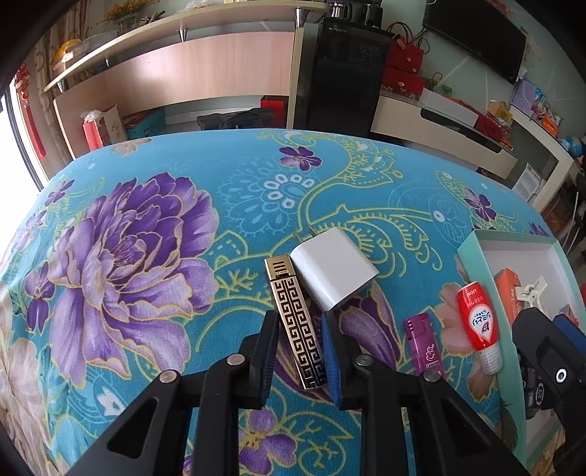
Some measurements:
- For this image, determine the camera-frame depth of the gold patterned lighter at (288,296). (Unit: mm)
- Approx. 125 millimetres
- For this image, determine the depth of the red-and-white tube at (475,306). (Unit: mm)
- Approx. 128 millimetres
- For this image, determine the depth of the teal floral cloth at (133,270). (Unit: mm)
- Approx. 137 millimetres
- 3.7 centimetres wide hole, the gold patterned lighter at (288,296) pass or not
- Yes
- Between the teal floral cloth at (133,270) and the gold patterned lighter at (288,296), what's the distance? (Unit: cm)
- Approx. 12 centimetres
